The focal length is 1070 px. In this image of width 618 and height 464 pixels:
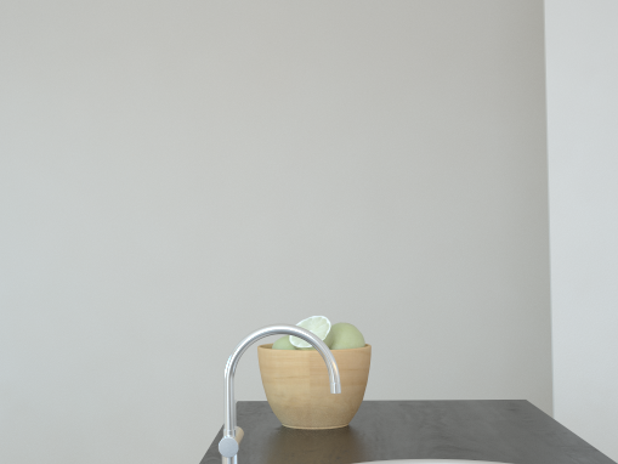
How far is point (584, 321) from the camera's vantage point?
3.13 meters

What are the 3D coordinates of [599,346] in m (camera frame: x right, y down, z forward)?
(0.83, 0.33, 3.13)

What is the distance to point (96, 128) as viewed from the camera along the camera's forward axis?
453 centimetres

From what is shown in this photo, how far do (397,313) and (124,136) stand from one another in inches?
54.0

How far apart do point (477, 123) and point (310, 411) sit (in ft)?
9.33

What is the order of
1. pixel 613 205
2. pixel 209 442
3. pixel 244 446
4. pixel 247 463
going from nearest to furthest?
pixel 247 463 → pixel 244 446 → pixel 613 205 → pixel 209 442

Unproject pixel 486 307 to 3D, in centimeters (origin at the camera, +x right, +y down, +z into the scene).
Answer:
(73, 31, 449)

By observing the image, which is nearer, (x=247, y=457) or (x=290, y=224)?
(x=247, y=457)

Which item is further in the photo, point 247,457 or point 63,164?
point 63,164

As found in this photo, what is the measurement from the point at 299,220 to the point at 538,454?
115 inches

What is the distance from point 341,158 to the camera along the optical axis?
451 cm

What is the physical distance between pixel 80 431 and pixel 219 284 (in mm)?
855

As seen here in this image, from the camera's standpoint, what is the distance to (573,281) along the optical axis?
123 inches

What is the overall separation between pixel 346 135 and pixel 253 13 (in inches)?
25.6

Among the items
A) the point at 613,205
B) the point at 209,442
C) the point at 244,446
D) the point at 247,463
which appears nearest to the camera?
the point at 247,463

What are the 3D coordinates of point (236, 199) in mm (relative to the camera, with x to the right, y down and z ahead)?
(-308, -136, 4514)

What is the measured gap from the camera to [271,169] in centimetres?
452

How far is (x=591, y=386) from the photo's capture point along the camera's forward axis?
3.13 m

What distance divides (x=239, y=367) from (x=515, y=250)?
1.24 metres

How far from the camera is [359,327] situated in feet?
14.7

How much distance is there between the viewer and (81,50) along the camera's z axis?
4540mm

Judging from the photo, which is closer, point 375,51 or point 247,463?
point 247,463

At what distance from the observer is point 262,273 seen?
4.50m
